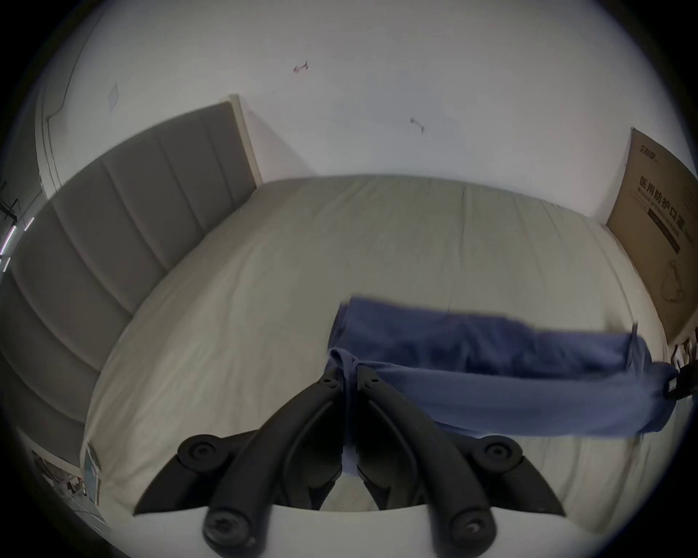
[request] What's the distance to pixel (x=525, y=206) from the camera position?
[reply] 41.6 cm
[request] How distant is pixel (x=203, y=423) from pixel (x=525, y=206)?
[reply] 79.8 cm
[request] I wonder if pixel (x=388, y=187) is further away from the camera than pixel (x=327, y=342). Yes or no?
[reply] yes
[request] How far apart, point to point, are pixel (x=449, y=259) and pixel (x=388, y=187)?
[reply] 30.3 cm
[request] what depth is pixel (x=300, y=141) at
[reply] 58.3 cm
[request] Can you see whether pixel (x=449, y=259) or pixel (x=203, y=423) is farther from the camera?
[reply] pixel (x=449, y=259)
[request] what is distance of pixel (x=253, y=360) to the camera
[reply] 21.7 cm
